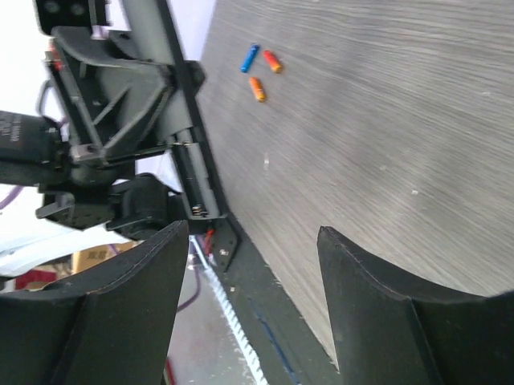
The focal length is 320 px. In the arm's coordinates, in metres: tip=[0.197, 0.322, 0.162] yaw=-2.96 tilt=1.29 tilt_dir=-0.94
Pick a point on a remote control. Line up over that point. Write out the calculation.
Remote control: at (191, 172)
Where the gripper would land: (419, 236)
Gap right in the image ≈ -0.048 m
Gap up in the image ≈ 0.036 m
Image right, in the arm's axes = (cos(yaw), sin(yaw)) = (cos(-2.96), sin(-2.96)) = (-0.984, -0.181)
Image up, in the arm's axes = (-sin(yaw), cos(yaw)) = (0.181, -0.984)
Move = gap right × image right + gap up × image up = -0.048 × (-0.984, -0.181) + 0.036 × (0.181, -0.984) = (0.054, -0.027) m
Goal = tip + move = (0.197, 0.322) + (0.054, -0.027) = (0.251, 0.295) m
Distance to move = √(0.054² + (-0.027)²) = 0.060 m
Already lined up (within 0.02 m)? 0.060 ≥ 0.02, so no
